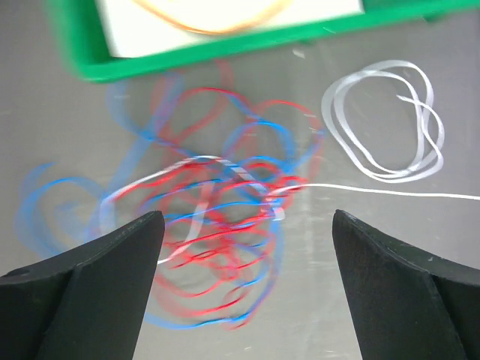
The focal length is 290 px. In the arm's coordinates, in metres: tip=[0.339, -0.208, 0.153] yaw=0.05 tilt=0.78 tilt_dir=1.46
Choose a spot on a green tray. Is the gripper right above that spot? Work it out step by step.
Green tray: at (76, 19)
Spot straight below the gripper: (225, 185)
Error right in the image ≈ -0.107 m
Error up in the image ≈ 0.125 m
Image right, in the arm's axes = (cos(yaw), sin(yaw)) = (cos(0.05), sin(0.05)) = (0.999, 0.050)
Image up, in the arm's axes = (-sin(yaw), cos(yaw)) = (-0.050, 0.999)
Move = error right · image right + error up · image up = -0.107 · (0.999, 0.050) + 0.125 · (-0.050, 0.999) = (-0.113, 0.120) m
New position = tip + move = (0.339, -0.208) + (-0.113, 0.120) = (0.226, -0.088) m
Distance to move = √((-0.113)² + 0.120²) = 0.165 m
Lined up (within 0.02 m)? 0.165 ≥ 0.02, so no
